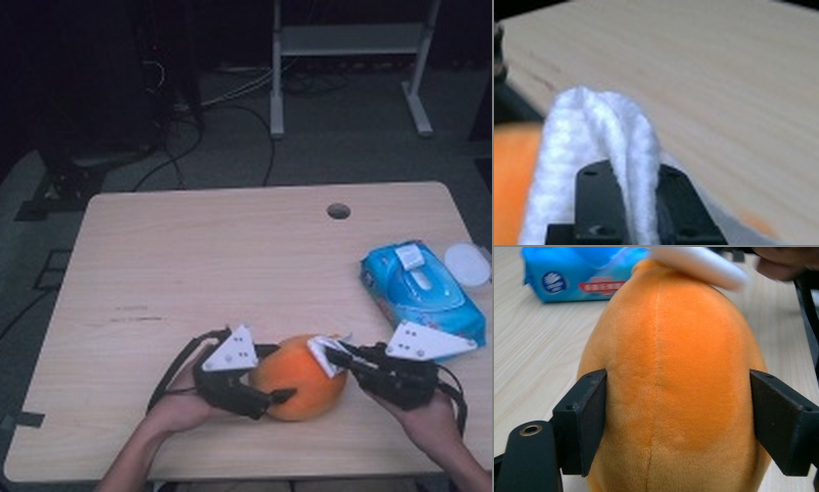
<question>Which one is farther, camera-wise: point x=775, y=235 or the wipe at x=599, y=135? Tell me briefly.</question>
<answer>That's point x=775, y=235.</answer>
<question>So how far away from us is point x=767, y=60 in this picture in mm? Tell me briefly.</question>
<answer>Roughly 470 millimeters from the viewpoint.</answer>
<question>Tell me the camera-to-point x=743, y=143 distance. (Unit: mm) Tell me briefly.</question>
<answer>I'd say 348 millimeters.</answer>
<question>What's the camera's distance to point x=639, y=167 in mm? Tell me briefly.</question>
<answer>Somewhere near 100 millimeters.</answer>
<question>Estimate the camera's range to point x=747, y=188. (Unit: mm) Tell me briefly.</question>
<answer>Estimated at 304 millimeters.</answer>
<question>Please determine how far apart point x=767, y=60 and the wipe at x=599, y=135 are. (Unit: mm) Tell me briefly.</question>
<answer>Just about 376 millimeters.</answer>
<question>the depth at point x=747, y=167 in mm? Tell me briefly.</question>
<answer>Close to 323 millimeters.</answer>
